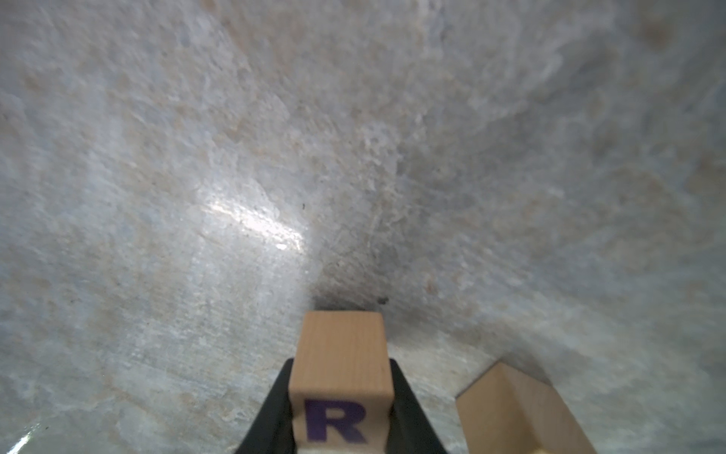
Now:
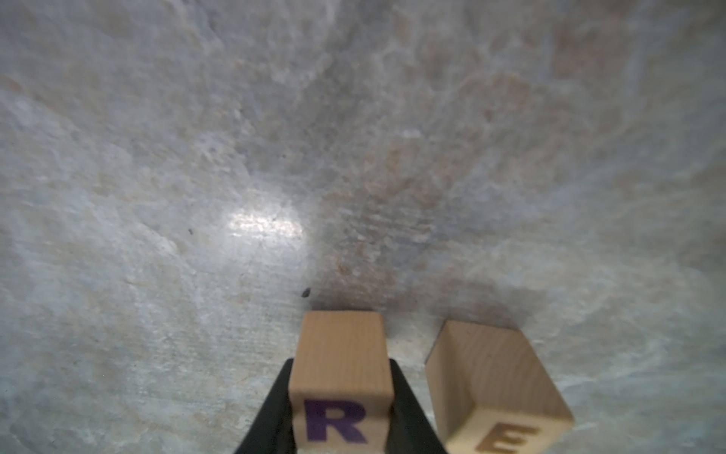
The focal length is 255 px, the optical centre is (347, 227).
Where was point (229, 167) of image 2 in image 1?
[381, 161]
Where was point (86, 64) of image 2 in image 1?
[300, 16]
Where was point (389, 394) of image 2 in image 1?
on the gripper
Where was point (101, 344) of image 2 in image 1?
[121, 290]
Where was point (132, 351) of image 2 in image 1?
[154, 307]
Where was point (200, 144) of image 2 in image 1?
[366, 131]
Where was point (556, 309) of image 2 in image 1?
[591, 376]
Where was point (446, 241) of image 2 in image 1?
[534, 291]
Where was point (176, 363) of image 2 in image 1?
[198, 333]
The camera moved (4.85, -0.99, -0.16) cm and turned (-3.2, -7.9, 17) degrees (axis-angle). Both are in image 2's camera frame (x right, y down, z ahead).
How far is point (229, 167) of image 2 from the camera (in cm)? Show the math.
Same point in image 1: (381, 161)
Lens distortion: small
Corrected for the turn = (381, 161) rotated by (3.2, 7.9, -17) degrees = (394, 131)
Parallax in x = 394 - 229 = 165 px
Pixels from centre = 394 - 347 = 47 px
Depth = (focal length × move right - pixels from centre × move ahead) / parallax = (255 × 4.85 - 47 × (-0.16)) / 165 = (1236.75 - (-7.52)) / 165 = 1244.27 / 165 = 7.5 cm
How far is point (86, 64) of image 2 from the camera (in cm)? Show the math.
Same point in image 1: (300, 16)
Lens distortion: small, but non-square pixels can throw off triangulation
Estimated depth ≈ 6.4 cm
